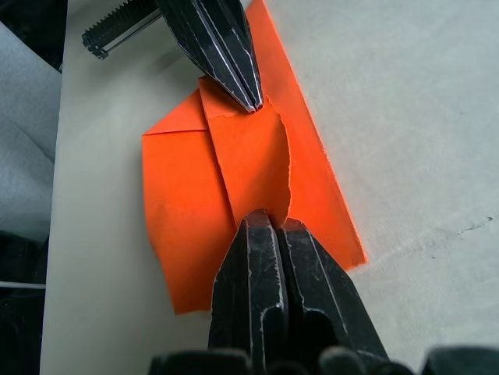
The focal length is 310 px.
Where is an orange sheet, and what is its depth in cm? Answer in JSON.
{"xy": [221, 163], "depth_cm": 12.1}
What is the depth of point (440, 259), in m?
0.085
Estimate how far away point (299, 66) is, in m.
0.132
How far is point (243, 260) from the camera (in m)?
0.069
